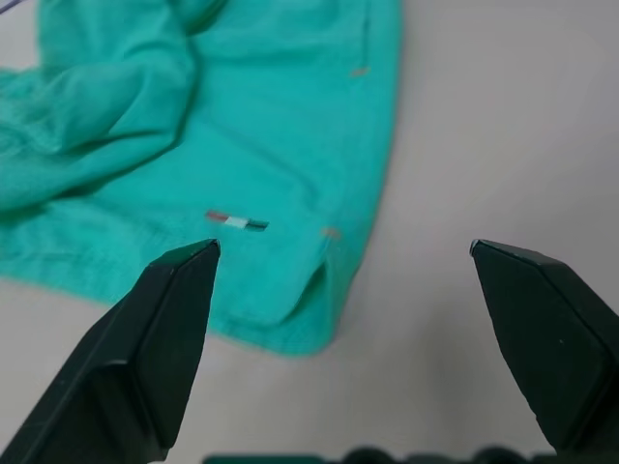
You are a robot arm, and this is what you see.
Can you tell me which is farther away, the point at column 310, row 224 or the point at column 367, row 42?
point at column 367, row 42
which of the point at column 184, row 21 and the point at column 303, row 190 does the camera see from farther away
point at column 184, row 21
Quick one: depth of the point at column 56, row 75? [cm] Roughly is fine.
24
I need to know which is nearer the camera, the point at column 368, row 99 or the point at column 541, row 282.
point at column 541, row 282
